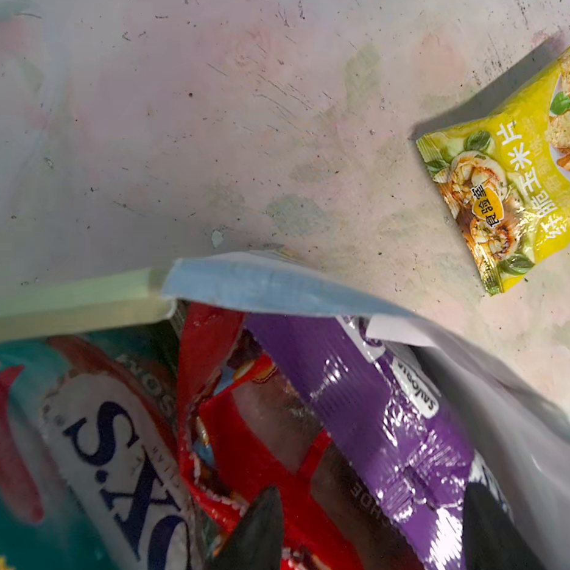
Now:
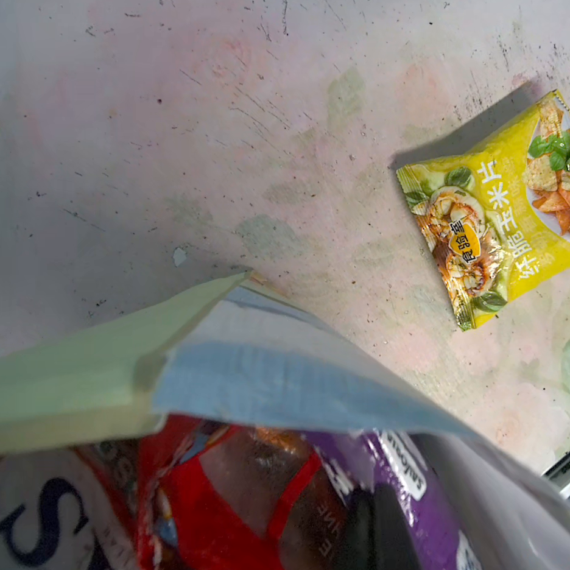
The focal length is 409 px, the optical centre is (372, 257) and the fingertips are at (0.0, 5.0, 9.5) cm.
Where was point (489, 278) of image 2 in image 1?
[514, 241]
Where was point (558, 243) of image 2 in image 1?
out of view
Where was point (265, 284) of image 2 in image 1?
[295, 258]
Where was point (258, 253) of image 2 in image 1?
[288, 231]
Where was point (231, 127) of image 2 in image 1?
[257, 113]
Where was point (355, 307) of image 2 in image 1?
[382, 277]
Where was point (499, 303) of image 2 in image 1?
[526, 265]
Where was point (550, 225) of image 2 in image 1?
out of view
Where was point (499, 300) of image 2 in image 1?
[525, 262]
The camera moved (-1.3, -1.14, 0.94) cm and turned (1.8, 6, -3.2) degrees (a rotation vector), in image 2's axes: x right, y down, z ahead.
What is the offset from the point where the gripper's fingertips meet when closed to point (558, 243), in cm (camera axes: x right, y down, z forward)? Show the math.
In image 1: out of view, so can't triangulate
Depth ≈ 30.9 cm
Right of the camera = (x - centre x) × depth / focal length = (558 - 372) × 30.9 / 409 = 14.1 cm
Down from the camera = (y - centre y) × depth / focal length = (243 - 257) × 30.9 / 409 = -1.1 cm
From the fingertips = (right, down, depth) - fingertips = (14.1, -1.1, 30.9) - (0.0, 5.0, 9.5) = (14.1, -6.1, 21.4) cm
Between the fingers? no
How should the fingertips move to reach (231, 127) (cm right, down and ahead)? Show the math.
In image 1: (257, 113)
Lens distortion: small, but non-square pixels can throw off triangulation
Depth ≈ 29.8 cm
Right of the camera ≈ -10.3 cm
Down from the camera ≈ -8.9 cm
From the fingertips = (right, down, depth) - fingertips = (-10.3, -8.9, 29.8) - (0.0, 5.0, 9.5) = (-10.3, -13.9, 20.3) cm
Between the fingers? no
